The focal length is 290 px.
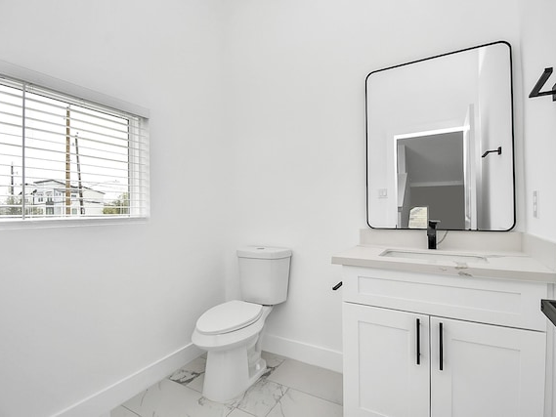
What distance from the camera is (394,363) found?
123cm

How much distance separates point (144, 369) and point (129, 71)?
69.9 inches

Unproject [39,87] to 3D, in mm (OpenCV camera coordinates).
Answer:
(-1103, -562, 1369)

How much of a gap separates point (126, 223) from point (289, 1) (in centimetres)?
192

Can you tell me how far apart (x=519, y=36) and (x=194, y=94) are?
197cm

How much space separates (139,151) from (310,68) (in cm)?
128

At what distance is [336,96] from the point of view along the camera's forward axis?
1918 millimetres

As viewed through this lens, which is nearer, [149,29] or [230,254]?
[149,29]

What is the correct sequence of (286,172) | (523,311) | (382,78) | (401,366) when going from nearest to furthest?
(523,311), (401,366), (382,78), (286,172)

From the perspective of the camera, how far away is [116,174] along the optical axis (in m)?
1.75

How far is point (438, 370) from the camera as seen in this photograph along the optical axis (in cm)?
114

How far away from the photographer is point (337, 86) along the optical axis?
6.29 ft

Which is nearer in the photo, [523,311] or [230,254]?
[523,311]

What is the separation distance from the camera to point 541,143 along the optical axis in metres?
1.16

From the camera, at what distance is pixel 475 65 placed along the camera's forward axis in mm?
1499

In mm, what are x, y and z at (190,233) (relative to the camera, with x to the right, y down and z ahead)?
(-631, 183, 2094)

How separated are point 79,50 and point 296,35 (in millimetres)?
1361

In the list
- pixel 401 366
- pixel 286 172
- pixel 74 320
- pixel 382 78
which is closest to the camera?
pixel 401 366

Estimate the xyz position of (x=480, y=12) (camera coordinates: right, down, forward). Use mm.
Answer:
(1076, -1044, 1501)

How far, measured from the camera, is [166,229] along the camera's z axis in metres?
1.93

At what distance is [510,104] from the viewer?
141 centimetres

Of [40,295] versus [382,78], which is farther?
[382,78]

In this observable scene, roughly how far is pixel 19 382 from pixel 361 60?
8.01 feet
